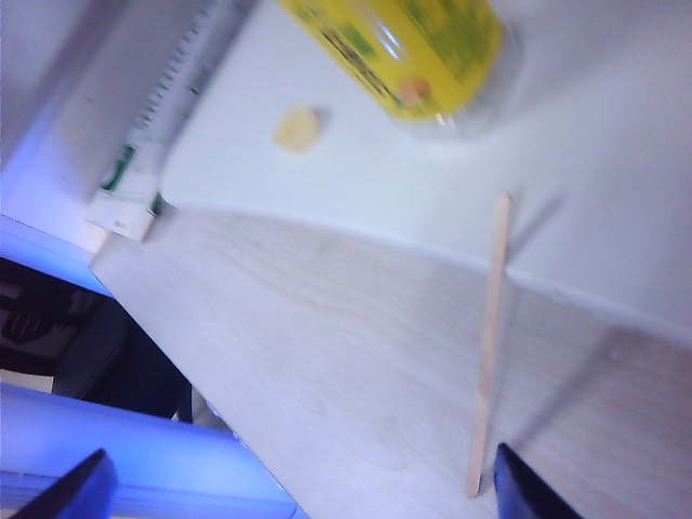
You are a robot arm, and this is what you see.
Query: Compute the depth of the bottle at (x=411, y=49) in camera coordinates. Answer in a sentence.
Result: The depth of the bottle at (x=411, y=49) is 7.6 in.
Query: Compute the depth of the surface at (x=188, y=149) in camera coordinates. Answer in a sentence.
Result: The depth of the surface at (x=188, y=149) is 19.3 in.
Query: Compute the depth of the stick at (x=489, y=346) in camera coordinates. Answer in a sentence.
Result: The depth of the stick at (x=489, y=346) is 9.5 in.
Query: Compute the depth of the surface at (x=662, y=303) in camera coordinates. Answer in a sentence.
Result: The depth of the surface at (x=662, y=303) is 6.0 in.
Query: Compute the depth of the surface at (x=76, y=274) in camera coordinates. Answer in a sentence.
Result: The depth of the surface at (x=76, y=274) is 26.5 in.
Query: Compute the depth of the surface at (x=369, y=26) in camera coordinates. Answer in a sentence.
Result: The depth of the surface at (x=369, y=26) is 7.2 in.
